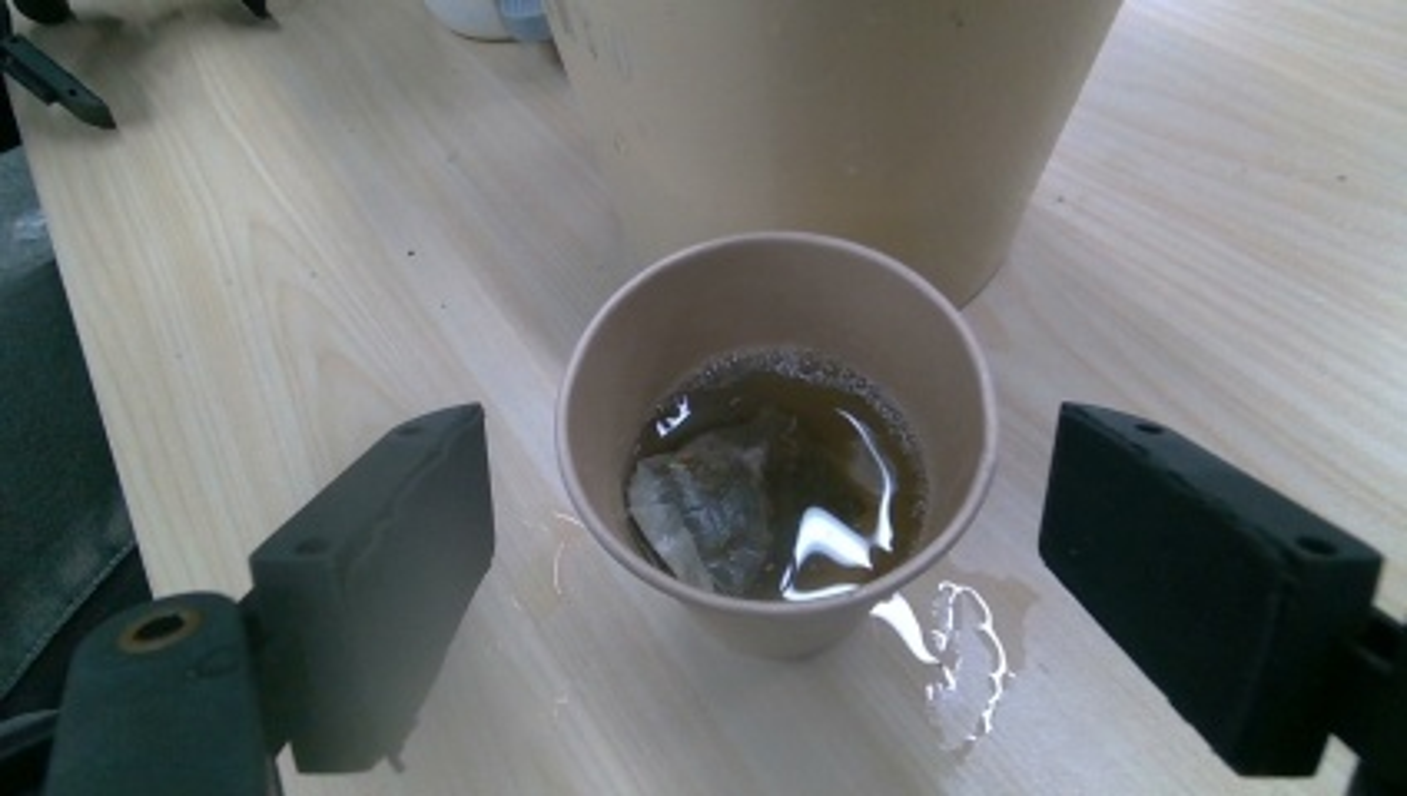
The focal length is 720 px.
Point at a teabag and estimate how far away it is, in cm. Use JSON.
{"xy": [695, 492], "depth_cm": 14.7}
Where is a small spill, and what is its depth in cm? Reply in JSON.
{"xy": [960, 648], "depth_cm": 17.4}
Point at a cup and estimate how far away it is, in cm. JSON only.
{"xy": [754, 290], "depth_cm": 14.9}
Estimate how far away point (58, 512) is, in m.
0.320
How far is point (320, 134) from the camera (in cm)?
31.2
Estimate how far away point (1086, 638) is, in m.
0.172
